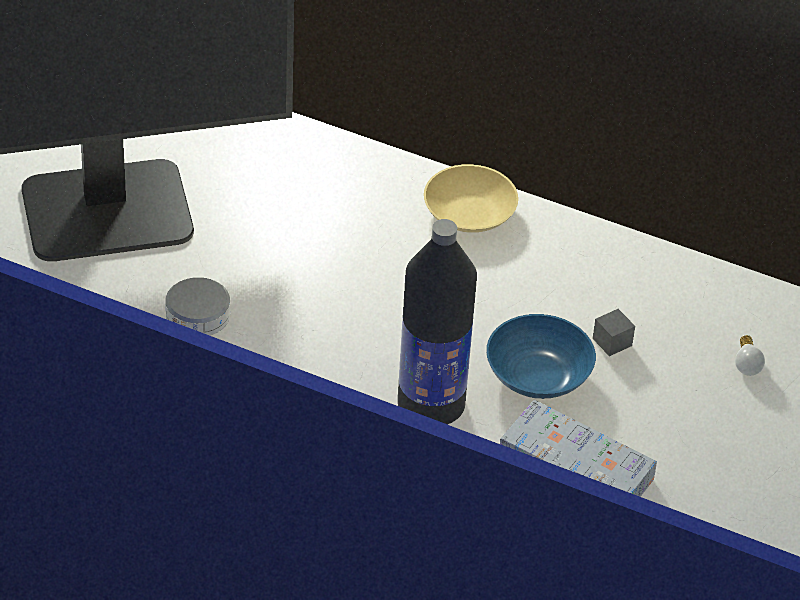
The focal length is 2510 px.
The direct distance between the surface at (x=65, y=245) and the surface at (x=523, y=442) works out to 0.70 metres.
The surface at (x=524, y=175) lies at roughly 4.00 metres from the camera.
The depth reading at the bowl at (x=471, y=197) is 3.51 metres.
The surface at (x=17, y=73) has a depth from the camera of 3.25 metres.
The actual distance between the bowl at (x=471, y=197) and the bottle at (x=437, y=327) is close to 0.47 metres.
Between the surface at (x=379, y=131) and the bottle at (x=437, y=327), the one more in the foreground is the bottle at (x=437, y=327).
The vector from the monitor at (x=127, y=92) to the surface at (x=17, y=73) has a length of 0.15 metres.
